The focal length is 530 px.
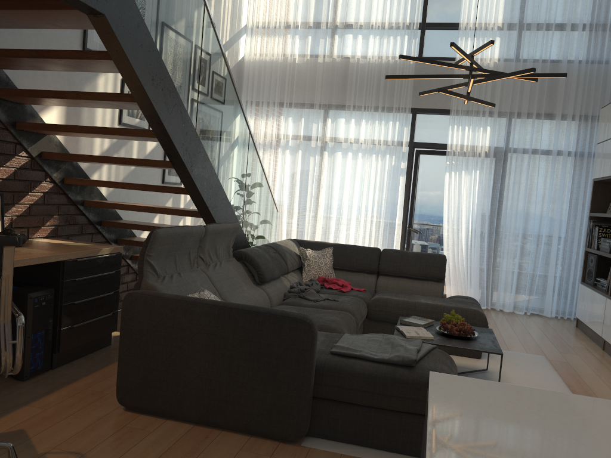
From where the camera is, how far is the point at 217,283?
11.6 ft

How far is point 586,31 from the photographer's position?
6.22 metres

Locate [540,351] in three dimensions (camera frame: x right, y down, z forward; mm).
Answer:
(2145, 1120, 4834)

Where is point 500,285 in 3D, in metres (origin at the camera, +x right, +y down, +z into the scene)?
(2.42, 0.70, 6.54)

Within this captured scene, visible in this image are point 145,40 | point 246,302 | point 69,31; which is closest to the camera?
point 145,40

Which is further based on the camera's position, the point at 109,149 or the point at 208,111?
the point at 109,149

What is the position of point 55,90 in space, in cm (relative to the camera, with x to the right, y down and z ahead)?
(-151, -83, 319)

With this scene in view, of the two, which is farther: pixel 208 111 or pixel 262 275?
pixel 262 275

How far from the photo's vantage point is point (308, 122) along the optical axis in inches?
281

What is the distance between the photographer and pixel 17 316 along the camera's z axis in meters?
2.13

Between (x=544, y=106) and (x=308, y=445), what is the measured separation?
5341mm

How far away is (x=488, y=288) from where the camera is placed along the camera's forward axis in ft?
21.5

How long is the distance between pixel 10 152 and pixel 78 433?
2014mm

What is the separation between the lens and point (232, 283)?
3754 mm

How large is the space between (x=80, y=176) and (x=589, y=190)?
18.6ft

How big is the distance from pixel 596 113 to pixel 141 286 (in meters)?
5.70

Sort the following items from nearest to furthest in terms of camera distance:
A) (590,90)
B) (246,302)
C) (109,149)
(246,302)
(109,149)
(590,90)

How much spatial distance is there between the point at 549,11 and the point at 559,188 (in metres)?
2.13

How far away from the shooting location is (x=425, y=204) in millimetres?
7178

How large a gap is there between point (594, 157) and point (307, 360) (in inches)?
211

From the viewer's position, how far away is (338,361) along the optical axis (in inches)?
106

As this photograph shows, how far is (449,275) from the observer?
21.2 feet

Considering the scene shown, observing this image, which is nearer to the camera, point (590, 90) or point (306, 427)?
point (306, 427)
